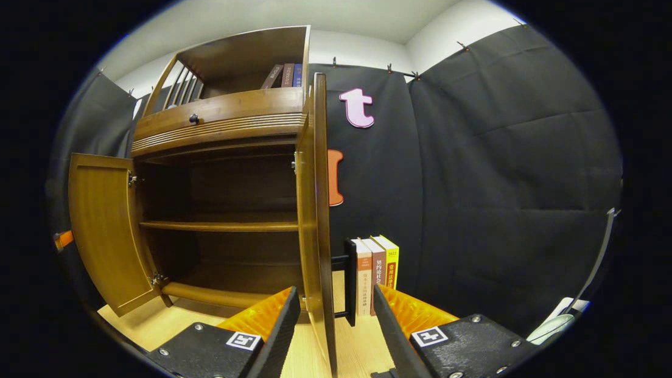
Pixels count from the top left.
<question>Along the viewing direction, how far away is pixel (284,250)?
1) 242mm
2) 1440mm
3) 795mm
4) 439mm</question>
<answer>3</answer>
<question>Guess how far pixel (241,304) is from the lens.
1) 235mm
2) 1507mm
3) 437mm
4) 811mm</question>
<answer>3</answer>
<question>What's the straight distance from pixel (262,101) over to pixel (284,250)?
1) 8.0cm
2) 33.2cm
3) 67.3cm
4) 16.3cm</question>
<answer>3</answer>
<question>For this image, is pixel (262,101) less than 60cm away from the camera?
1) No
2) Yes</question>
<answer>2</answer>
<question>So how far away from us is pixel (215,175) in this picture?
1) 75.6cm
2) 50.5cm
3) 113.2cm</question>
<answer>1</answer>
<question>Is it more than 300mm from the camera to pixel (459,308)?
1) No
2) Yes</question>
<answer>2</answer>
